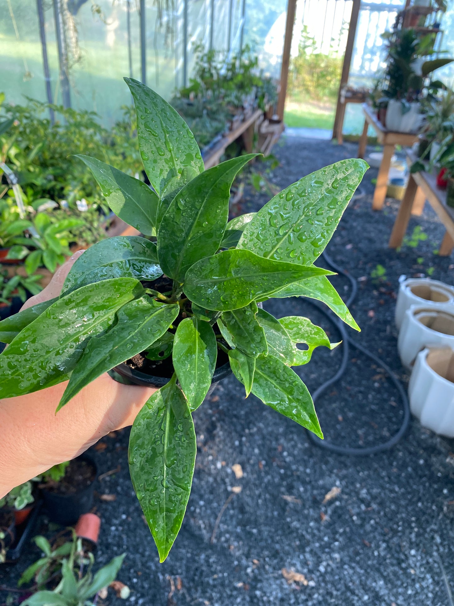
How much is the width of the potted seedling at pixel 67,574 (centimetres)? 26.6 centimetres
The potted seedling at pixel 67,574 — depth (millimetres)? 1388 millimetres
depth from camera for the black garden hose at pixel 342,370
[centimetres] 215.2 centimetres
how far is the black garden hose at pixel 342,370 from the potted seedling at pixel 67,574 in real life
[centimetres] 122.2 centimetres
